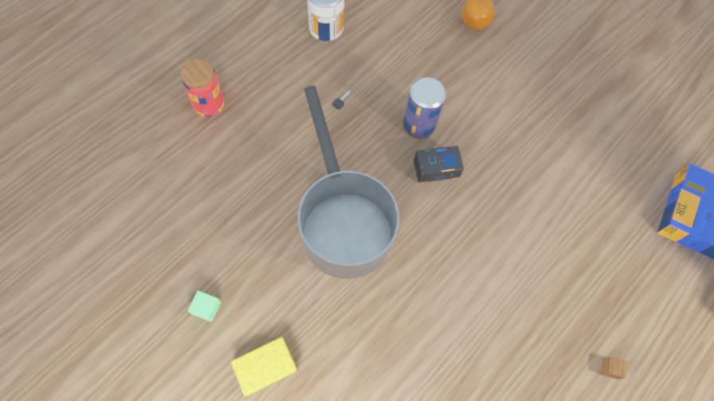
Q1. Please tell me the depth of the jar at (202, 87) as seen from the camera. Measure in centimetres.
A1. Its depth is about 101.8 centimeters.

Q2. Need depth of the cube at (613, 367) from the camera. Measure in centimetres.
A2. Depth: 92.6 centimeters.

Q3. distance from camera to pixel (270, 382)? Measure in centimetres.
A3. 89.3 centimeters from the camera.

Q4. Which of pixel (331, 17) and the block at (204, 306) is at the front, depth-wise?
A4. Pretty sure it's the block at (204, 306).

Q5. Who's closer to the camera, the sponge at (264, 366) or pixel (366, 208)?
A5. The sponge at (264, 366) is closest.

